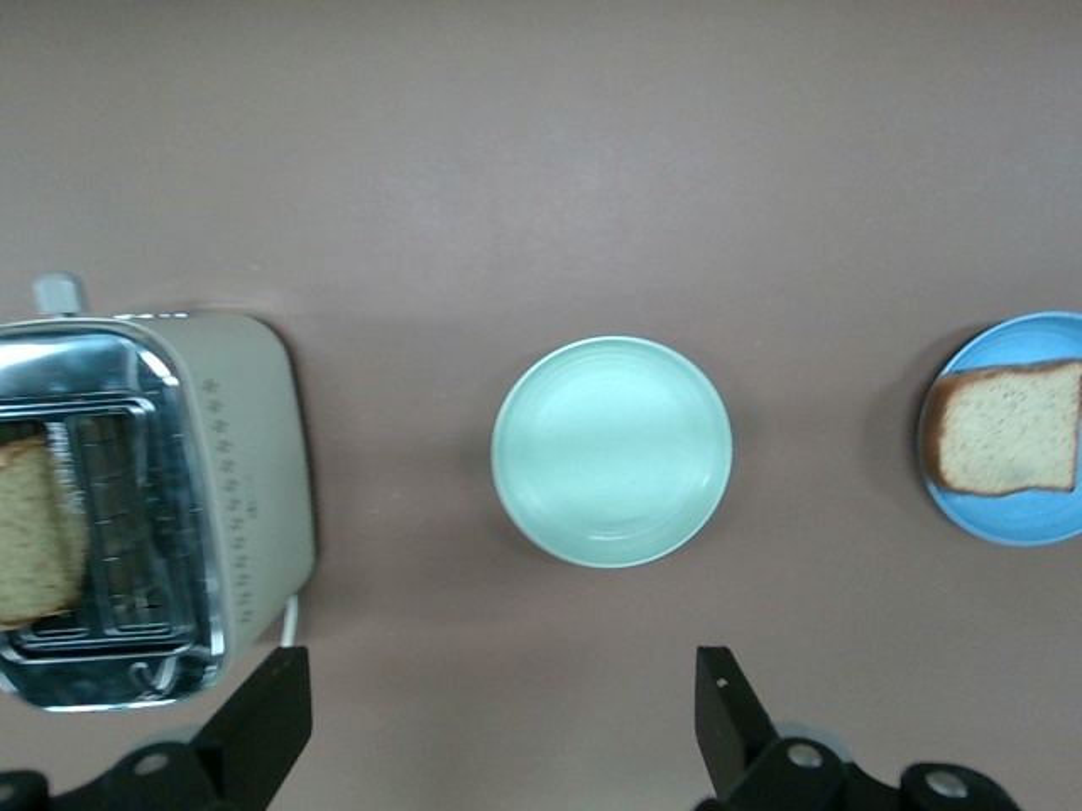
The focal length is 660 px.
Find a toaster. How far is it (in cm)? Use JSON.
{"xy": [237, 490], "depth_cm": 43.7}
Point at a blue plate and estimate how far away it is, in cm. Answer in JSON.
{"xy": [1001, 517], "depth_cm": 56.6}
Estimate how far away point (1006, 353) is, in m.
0.548
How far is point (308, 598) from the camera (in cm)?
59.7
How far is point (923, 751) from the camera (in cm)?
61.9
